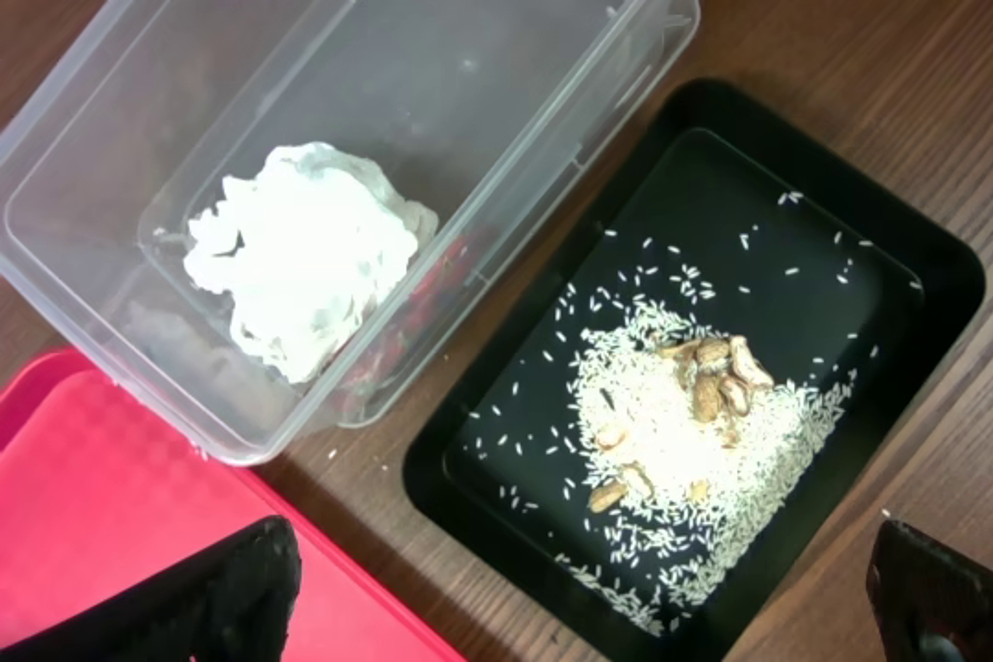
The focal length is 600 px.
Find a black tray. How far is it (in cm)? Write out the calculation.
Pixel: (721, 157)
Opposite edges: (532, 597), (853, 169)
Span in pixels = √((853 - 532)² + (597 - 169)²) = 535 px
Real span ≈ 27.2 cm
Distance from the camera = focal length · real span / span in pixels = 600 · 27.2 / 535 = 30.5 cm
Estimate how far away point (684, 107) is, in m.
0.321
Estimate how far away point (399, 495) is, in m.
0.340
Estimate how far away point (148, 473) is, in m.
0.348
